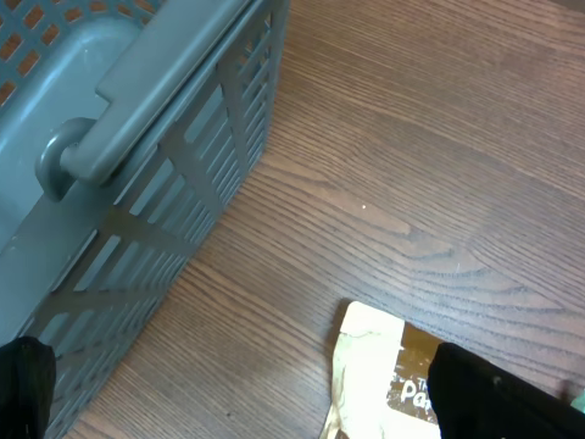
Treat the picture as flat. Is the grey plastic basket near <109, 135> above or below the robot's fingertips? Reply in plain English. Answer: In the picture, the grey plastic basket near <109, 135> is above the robot's fingertips.
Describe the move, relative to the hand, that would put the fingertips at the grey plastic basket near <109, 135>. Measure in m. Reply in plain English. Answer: 0.035 m left, 0.045 m up and 0.038 m forward in the gripper frame.
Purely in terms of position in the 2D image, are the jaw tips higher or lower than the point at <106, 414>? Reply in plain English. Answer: The jaw tips are higher in the 2D image.
